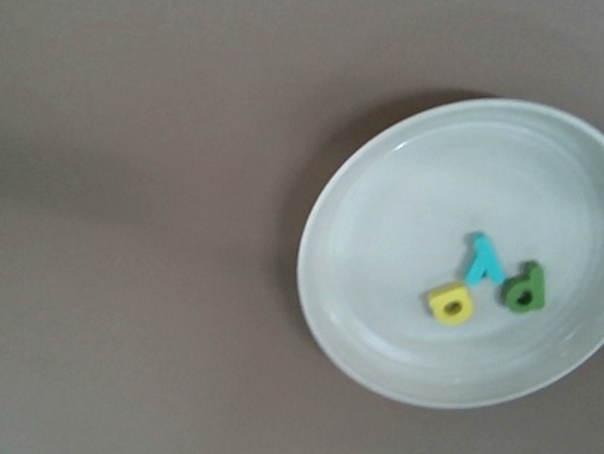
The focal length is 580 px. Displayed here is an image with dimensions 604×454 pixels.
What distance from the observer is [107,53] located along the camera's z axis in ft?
1.026

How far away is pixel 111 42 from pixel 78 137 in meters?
0.057

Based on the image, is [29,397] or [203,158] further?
[29,397]

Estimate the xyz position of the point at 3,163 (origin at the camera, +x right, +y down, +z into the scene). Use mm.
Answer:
(-173, -37, 339)

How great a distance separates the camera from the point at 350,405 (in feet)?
1.323

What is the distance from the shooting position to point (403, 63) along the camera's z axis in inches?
12.24

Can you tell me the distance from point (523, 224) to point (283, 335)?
0.165 metres

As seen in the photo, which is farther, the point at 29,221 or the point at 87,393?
the point at 87,393

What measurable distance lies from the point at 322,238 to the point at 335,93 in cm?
8.0

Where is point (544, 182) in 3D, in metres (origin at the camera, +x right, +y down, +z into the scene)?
(0.136, -0.025, 0.327)

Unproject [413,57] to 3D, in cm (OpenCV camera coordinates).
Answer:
(5.9, -8.8, 30.9)

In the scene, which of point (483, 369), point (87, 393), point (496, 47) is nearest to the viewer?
point (496, 47)

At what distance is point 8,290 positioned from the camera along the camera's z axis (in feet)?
1.226

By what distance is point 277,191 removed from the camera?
1.118 ft

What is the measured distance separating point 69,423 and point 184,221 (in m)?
0.190

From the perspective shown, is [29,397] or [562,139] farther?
[29,397]

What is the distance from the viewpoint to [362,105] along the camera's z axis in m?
0.320

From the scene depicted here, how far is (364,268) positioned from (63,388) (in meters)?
0.231

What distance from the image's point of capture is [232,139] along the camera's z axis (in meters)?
0.329

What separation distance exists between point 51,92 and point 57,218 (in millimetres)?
76

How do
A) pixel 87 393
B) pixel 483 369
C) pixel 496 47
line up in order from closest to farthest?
pixel 496 47 → pixel 483 369 → pixel 87 393

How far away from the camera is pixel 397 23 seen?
30.3 centimetres

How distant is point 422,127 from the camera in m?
0.306
